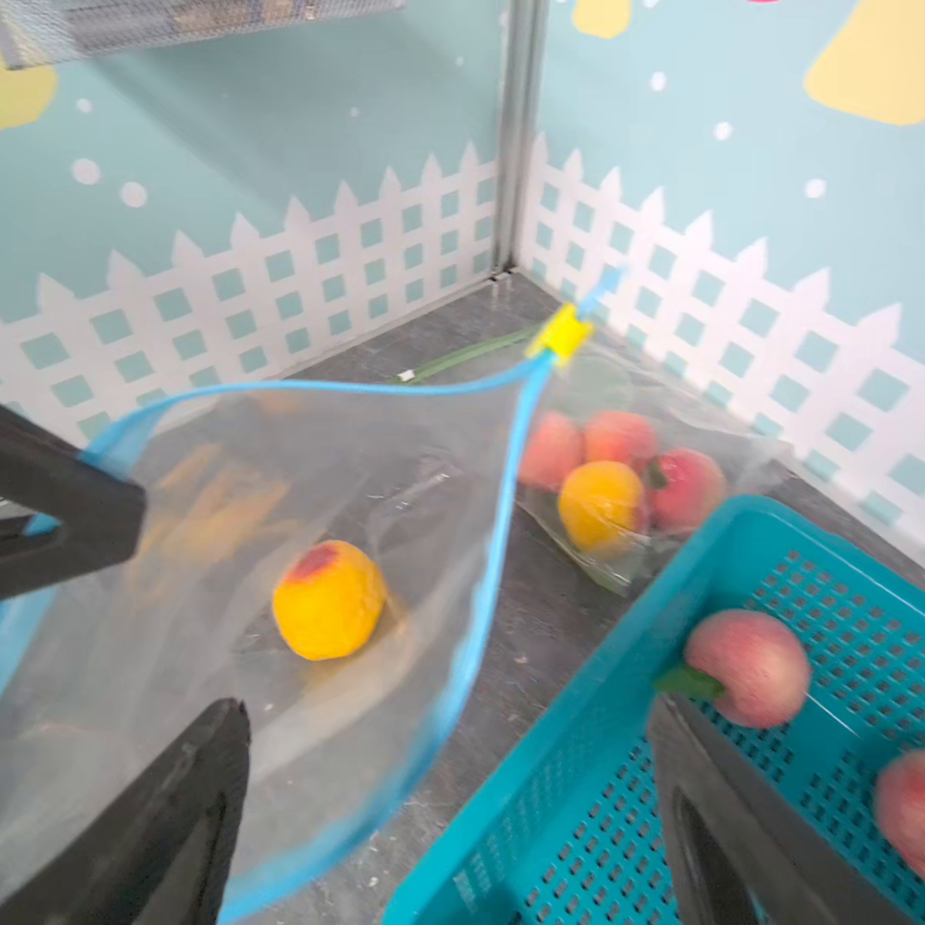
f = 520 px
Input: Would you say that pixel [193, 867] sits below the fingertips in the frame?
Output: yes
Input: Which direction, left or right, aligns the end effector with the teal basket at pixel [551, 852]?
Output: right
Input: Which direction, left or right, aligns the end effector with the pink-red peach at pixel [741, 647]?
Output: right
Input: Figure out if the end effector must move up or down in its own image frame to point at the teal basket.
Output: down
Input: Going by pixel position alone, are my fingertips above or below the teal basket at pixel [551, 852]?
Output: above
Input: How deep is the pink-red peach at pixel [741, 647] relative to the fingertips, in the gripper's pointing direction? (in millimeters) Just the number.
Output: 191
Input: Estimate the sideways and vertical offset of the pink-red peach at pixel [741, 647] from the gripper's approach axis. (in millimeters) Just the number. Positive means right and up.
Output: 194, -175
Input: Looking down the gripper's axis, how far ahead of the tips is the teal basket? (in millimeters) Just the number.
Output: 123
